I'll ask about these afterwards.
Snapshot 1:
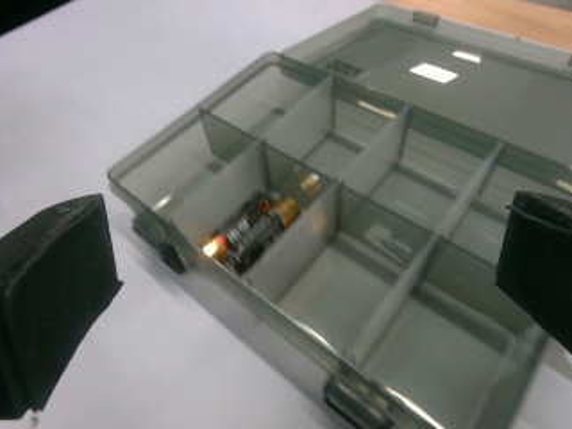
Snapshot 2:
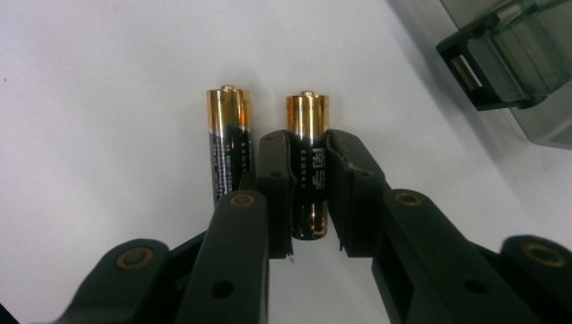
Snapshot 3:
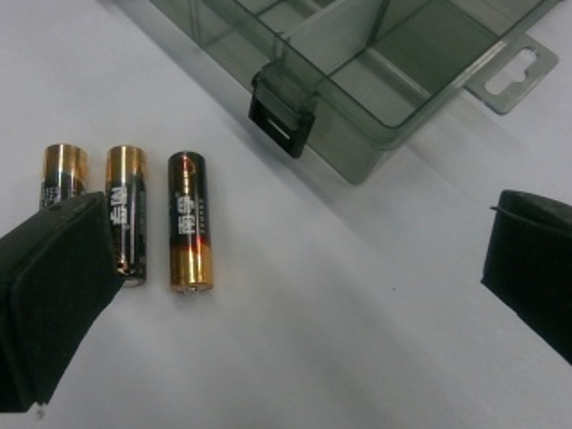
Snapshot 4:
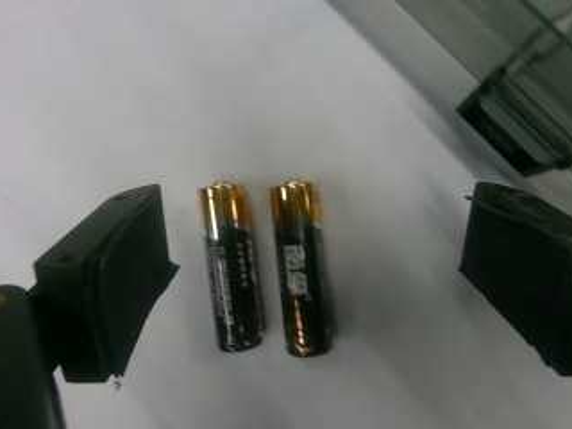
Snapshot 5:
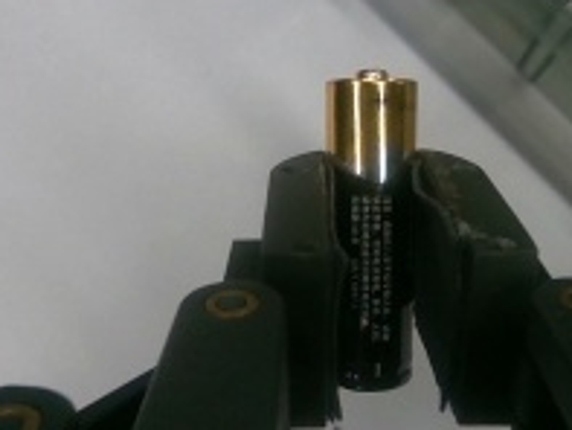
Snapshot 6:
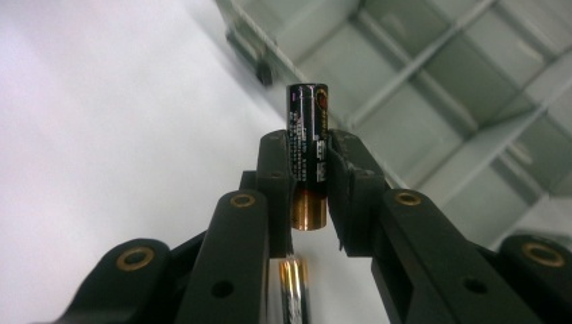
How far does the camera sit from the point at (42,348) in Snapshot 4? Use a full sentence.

The camera is separated from the point at (42,348) in Snapshot 4 by 5.8 cm.

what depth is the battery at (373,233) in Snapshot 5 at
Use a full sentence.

The battery at (373,233) in Snapshot 5 has a depth from the camera of 9.2 cm.

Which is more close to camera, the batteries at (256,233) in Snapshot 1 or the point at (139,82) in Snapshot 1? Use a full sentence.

Depth-wise, of the batteries at (256,233) in Snapshot 1 and the point at (139,82) in Snapshot 1, the nearer is the batteries at (256,233) in Snapshot 1.

